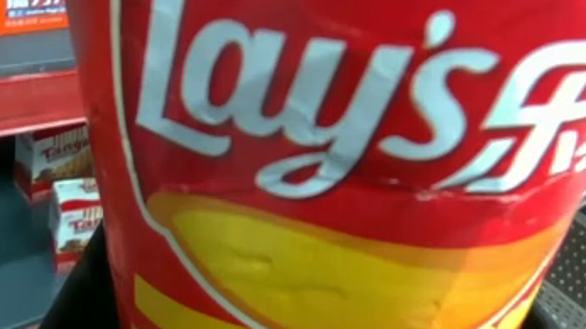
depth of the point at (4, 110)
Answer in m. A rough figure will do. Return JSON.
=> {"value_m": 0.36}
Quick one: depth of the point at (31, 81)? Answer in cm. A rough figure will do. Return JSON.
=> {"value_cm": 37}
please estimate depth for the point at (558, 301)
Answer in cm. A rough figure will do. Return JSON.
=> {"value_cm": 59}
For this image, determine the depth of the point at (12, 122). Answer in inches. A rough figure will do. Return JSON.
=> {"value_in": 15}
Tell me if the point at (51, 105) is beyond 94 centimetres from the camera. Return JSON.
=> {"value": false}
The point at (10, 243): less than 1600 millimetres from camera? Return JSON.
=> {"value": true}
